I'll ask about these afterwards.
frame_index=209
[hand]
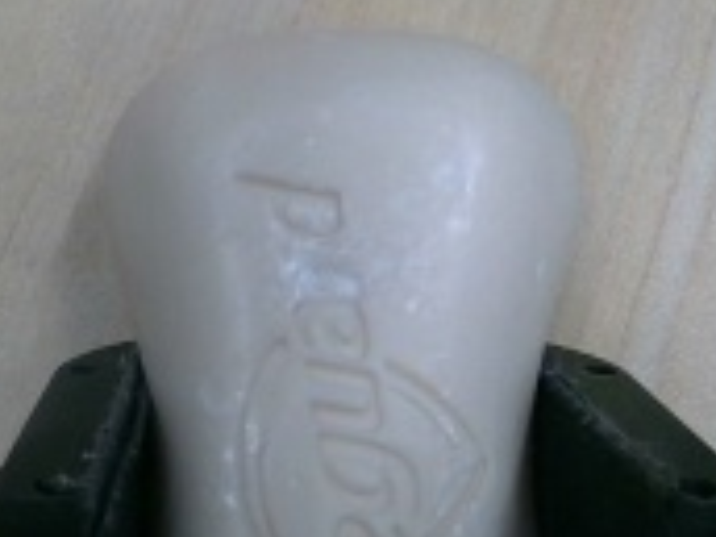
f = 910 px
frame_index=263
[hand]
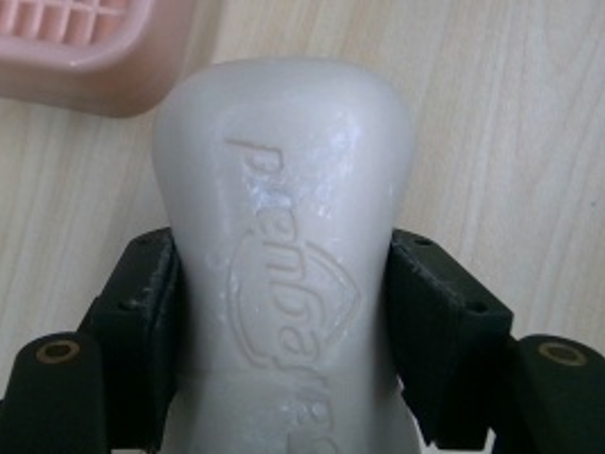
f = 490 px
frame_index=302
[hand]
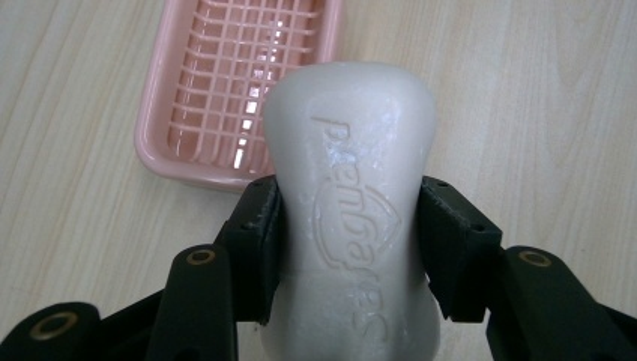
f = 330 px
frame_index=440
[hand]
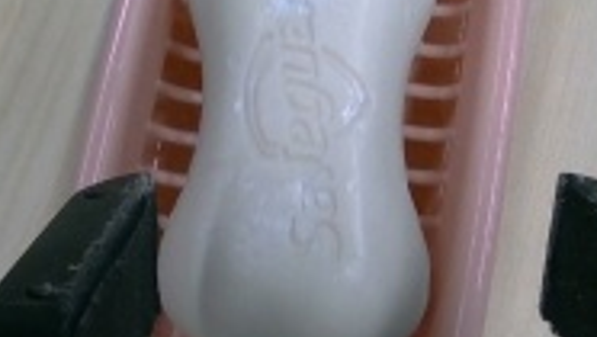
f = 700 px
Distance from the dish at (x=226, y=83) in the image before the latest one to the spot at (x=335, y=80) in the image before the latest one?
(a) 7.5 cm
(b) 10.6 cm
b

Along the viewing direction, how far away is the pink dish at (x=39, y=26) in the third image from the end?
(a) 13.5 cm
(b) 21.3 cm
a

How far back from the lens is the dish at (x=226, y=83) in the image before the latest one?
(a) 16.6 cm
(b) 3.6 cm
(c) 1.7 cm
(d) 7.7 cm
a

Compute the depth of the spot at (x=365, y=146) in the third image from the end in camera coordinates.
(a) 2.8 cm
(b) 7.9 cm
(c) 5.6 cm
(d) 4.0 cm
b

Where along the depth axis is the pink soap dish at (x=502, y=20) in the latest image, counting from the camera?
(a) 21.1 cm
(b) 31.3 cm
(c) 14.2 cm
c

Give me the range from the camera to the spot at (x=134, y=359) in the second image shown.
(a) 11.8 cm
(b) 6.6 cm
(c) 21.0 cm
b

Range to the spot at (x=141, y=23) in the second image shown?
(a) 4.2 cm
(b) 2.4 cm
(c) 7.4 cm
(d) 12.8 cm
d

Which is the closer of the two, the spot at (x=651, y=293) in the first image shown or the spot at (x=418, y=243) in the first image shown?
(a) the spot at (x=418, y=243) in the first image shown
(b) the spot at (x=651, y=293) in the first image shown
a

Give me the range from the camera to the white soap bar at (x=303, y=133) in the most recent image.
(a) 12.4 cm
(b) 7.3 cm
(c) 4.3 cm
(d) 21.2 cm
a

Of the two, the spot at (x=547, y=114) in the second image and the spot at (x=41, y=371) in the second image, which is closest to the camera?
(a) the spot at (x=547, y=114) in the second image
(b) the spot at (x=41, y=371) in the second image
b

